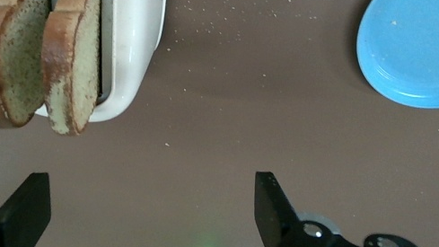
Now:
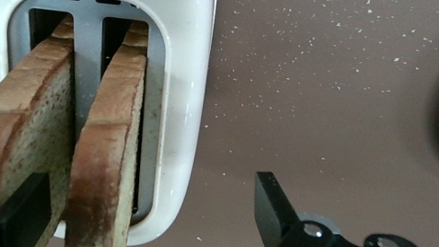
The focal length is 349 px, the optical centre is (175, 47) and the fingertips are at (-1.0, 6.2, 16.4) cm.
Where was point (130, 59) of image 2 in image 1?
out of view
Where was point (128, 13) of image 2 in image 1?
out of view
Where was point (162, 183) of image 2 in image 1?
[118, 70]
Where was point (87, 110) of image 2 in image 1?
[55, 5]
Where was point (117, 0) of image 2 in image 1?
out of view
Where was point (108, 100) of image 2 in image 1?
out of view
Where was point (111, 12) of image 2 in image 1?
out of view
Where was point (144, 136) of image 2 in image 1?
[102, 36]
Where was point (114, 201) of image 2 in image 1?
[70, 54]
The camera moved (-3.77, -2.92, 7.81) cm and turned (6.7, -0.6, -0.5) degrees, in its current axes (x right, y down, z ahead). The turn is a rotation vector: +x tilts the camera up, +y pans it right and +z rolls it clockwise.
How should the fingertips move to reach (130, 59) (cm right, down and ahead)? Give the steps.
Same point in image 1: out of view, so can't triangulate
Depth by eye ~ 18.5 cm
Right of the camera = (x - centre x) * depth / focal length = (130 - 175) * 18.5 / 349 = -2.4 cm
Down from the camera = (y - centre y) * depth / focal length = (59 - 47) * 18.5 / 349 = 0.6 cm
From the fingertips = (right, down, depth) - fingertips = (-2.4, 0.6, 18.5) - (-1.0, 6.2, 16.4) = (-1.4, -5.6, 2.1) cm
Would closing now pinch that exact spot? no
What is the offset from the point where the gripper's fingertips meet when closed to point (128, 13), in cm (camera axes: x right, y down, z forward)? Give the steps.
Same point in image 1: out of view, so can't triangulate
Depth by eye ~ 18.4 cm
Right of the camera = (x - centre x) * depth / focal length = (128 - 175) * 18.4 / 349 = -2.5 cm
Down from the camera = (y - centre y) * depth / focal length = (13 - 47) * 18.4 / 349 = -1.8 cm
From the fingertips = (right, down, depth) - fingertips = (-2.5, -1.8, 18.4) - (-1.0, 6.2, 16.4) = (-1.5, -8.0, 2.0) cm
Would closing now pinch that exact spot? no
